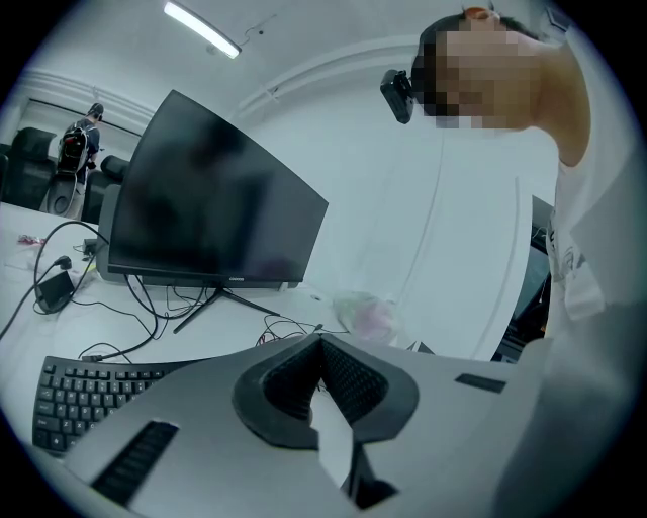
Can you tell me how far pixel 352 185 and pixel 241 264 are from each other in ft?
3.08

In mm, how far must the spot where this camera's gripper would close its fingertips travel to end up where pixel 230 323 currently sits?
377

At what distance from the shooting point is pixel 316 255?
1.09 m

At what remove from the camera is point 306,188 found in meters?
0.49

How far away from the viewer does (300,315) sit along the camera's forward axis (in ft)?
1.91

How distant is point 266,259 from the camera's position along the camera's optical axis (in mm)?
461

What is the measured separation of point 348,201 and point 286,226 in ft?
2.24

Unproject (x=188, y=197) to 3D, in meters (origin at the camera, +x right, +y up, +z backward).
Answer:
(-0.266, 0.125, -0.236)

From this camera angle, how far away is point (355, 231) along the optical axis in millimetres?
965

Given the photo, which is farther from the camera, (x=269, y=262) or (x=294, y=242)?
(x=294, y=242)

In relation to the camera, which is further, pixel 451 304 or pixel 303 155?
pixel 303 155

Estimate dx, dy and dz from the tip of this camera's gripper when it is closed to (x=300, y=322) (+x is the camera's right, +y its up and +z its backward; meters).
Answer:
(-0.082, -0.173, -0.417)

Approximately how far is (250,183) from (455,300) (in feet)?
3.22

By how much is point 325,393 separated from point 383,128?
154.6cm

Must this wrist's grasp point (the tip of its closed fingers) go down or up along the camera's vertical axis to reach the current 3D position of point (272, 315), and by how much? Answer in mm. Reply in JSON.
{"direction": "down", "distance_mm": 138}

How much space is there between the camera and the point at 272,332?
0.41 m

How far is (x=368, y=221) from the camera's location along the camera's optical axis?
924mm

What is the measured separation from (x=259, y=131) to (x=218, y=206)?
112.15 inches

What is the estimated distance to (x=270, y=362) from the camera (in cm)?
6.5

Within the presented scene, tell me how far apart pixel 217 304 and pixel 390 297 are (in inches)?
31.83

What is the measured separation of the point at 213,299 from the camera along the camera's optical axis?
399 millimetres

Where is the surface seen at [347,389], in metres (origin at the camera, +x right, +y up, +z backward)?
(0.015, -0.075, -0.072)

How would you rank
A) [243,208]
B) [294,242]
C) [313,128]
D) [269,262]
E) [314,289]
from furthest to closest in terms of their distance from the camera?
[313,128] > [314,289] > [294,242] > [269,262] > [243,208]

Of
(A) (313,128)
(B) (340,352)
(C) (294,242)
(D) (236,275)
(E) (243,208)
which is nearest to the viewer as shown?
(B) (340,352)

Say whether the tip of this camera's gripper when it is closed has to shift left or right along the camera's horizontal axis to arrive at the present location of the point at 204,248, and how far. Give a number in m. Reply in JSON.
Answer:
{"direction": "left", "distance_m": 0.273}

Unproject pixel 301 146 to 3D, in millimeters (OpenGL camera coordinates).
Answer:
(-202, 1193, -1378)

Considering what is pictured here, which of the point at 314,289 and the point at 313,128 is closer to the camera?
the point at 314,289
